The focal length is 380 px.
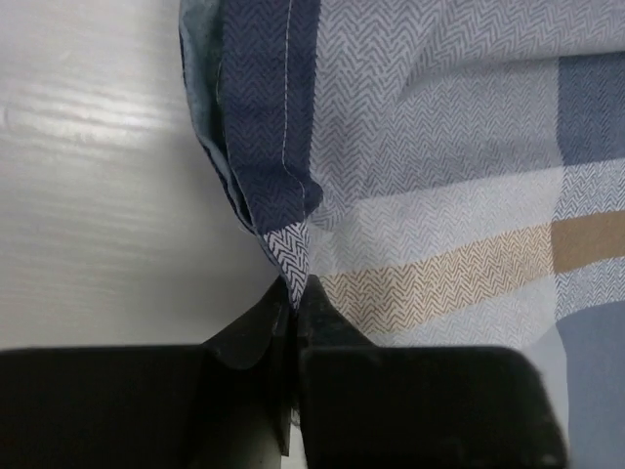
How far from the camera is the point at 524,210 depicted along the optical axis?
0.573 ft

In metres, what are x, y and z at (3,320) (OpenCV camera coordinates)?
(-0.105, 0.027, 0.128)

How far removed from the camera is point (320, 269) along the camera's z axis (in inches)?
5.86

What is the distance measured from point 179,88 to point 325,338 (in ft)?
0.32

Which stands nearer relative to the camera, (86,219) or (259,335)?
(259,335)

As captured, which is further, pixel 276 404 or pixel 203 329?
pixel 203 329

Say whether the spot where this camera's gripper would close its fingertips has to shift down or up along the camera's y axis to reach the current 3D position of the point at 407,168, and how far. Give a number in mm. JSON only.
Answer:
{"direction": "up", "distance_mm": 44}

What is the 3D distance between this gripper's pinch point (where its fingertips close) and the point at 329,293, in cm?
1.3

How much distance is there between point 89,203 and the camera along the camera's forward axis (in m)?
0.13

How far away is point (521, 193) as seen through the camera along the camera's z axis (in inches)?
6.77

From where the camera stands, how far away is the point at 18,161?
0.393ft

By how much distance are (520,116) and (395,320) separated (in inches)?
4.06

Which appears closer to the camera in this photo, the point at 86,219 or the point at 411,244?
the point at 86,219

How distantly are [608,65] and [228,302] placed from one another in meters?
0.20

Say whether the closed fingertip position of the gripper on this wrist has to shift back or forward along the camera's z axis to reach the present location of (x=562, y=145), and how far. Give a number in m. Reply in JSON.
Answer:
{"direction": "forward", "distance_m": 0.024}

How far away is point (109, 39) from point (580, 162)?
0.20m

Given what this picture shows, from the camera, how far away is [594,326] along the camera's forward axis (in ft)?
0.68

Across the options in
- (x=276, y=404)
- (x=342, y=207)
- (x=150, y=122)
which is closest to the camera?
(x=276, y=404)

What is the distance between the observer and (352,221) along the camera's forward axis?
5.84 inches

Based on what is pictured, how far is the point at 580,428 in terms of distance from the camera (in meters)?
0.22

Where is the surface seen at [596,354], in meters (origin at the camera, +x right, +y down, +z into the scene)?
(0.156, 0.063, 0.210)

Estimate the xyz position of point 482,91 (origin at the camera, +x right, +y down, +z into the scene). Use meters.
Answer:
(0.069, -0.061, 0.155)

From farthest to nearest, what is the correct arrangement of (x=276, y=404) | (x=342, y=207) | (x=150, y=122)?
(x=342, y=207)
(x=150, y=122)
(x=276, y=404)

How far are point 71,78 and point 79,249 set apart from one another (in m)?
0.06

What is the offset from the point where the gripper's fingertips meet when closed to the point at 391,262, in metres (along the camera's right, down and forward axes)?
(0.036, -0.007, 0.003)

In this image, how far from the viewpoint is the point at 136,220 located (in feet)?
0.43
